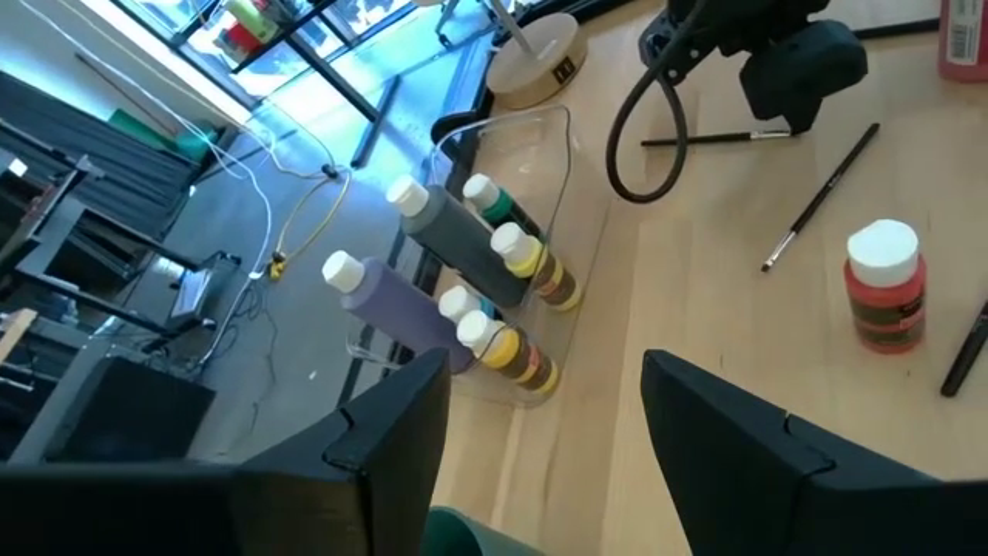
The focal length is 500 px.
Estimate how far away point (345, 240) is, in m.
2.514
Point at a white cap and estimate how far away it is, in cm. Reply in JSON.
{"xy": [883, 246], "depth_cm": 23.4}
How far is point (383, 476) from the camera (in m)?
0.065
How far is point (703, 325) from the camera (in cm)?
37.1
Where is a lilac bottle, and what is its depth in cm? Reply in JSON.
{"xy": [382, 300], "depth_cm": 40.2}
